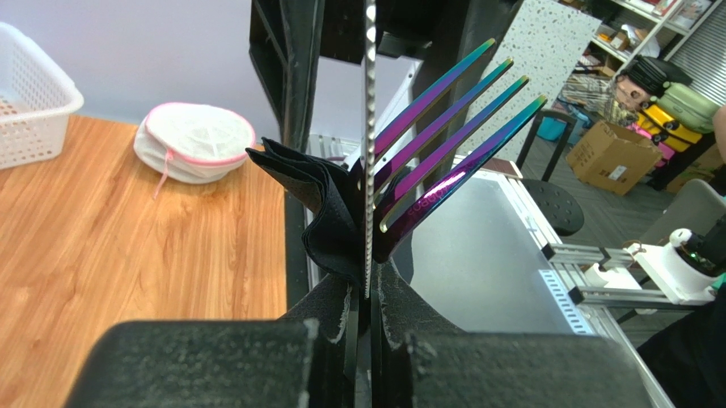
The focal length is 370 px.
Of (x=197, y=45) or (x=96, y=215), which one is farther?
(x=197, y=45)

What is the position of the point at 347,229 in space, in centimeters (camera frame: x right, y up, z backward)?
(-0.6, -0.6, -11.0)

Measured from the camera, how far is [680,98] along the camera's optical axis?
3.194m

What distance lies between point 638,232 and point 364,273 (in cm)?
343.5

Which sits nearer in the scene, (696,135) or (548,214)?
(548,214)

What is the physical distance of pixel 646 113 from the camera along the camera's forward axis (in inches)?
132.64

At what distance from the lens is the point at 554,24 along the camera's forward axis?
7.238 ft

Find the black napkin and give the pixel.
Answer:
(317, 207)

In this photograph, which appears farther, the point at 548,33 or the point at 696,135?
the point at 696,135

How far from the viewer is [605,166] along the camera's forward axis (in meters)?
3.096

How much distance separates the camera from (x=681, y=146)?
3.305 m

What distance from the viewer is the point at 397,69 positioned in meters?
0.731

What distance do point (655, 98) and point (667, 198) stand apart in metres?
0.969

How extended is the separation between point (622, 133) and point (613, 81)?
0.920 meters

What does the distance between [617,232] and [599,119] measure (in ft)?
3.569

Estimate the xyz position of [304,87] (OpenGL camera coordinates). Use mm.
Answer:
(-22, 42, -127)

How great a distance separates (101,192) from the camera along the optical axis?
53.6 cm

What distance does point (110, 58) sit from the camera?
0.628m
